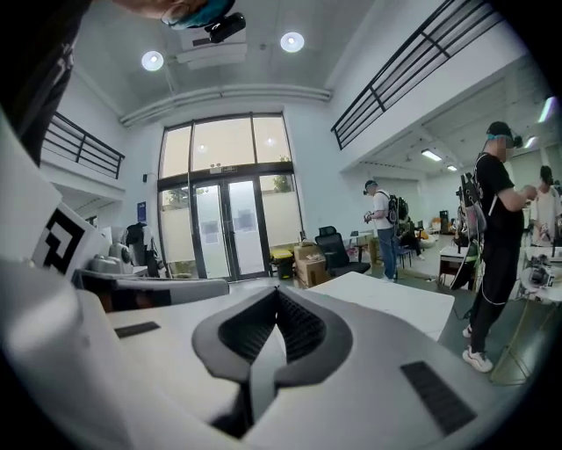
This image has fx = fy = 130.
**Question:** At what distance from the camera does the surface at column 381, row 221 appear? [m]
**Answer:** Along the camera's viewing axis, the surface at column 381, row 221 is 1.85 m out.

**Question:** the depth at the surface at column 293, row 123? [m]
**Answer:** From the lens, the surface at column 293, row 123 is about 3.11 m away.

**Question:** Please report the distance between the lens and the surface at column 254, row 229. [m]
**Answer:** The surface at column 254, row 229 sits 3.08 m from the camera.

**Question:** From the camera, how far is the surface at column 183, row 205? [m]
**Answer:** In camera coordinates, the surface at column 183, row 205 has a depth of 2.77 m.

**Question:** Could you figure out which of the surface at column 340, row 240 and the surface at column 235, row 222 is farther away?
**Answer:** Of the pair the surface at column 340, row 240 and the surface at column 235, row 222, the one farther out is the surface at column 235, row 222.

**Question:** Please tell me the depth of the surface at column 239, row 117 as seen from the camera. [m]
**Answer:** The surface at column 239, row 117 lies at roughly 3.12 m from the camera.

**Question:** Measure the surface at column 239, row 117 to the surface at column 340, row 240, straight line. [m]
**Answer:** Going straight from the surface at column 239, row 117 to the surface at column 340, row 240 covers 4.09 m.

